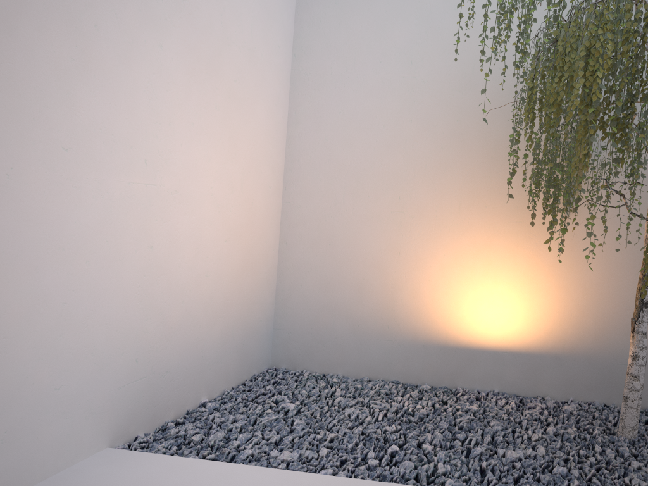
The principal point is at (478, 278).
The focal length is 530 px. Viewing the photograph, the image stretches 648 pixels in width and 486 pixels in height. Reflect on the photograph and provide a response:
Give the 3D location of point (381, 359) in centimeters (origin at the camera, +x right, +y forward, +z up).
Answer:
(-62, 365, -55)

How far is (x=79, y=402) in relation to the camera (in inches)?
82.1

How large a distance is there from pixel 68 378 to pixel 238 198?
136 centimetres

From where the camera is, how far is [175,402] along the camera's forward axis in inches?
106

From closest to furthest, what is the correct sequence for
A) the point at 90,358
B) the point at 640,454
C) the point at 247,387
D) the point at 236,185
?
the point at 90,358 < the point at 640,454 < the point at 236,185 < the point at 247,387

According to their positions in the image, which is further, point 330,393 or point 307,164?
point 307,164

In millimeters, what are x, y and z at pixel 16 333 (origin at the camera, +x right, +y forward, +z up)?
(-1533, 1786, -182)

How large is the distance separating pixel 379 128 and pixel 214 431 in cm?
207

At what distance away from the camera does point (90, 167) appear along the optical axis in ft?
6.60

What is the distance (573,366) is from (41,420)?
2751 millimetres

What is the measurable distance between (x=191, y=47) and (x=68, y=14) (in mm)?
692

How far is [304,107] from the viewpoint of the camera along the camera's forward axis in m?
3.56

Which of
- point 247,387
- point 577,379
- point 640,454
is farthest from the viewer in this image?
point 577,379

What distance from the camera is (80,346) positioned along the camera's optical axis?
206 cm

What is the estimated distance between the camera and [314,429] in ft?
8.99

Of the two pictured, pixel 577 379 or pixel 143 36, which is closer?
pixel 143 36

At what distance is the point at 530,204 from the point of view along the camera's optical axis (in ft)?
10.7

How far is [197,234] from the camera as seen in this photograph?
107 inches

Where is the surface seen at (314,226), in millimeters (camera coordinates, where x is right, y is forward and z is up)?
(-1088, 3618, 359)

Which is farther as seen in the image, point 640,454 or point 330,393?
point 330,393

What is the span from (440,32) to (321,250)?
162 cm

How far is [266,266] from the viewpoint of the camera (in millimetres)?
3503

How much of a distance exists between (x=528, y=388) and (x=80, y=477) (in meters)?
2.43
